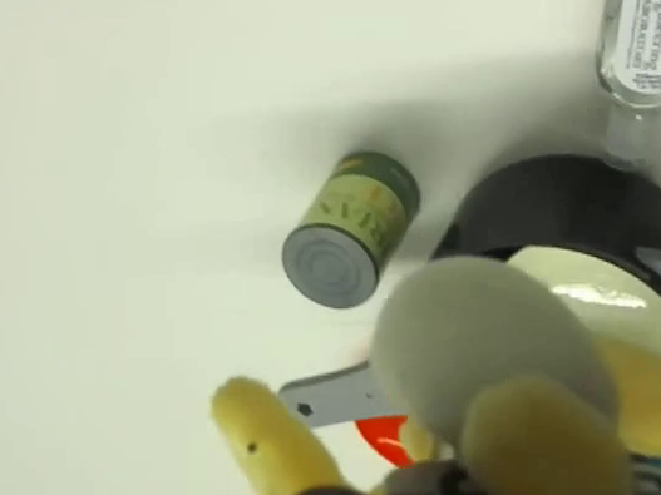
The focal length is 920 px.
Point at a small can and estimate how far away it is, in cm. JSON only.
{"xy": [353, 228], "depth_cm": 37.2}
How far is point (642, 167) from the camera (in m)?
0.354
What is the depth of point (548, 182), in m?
0.356
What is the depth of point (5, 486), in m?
0.749
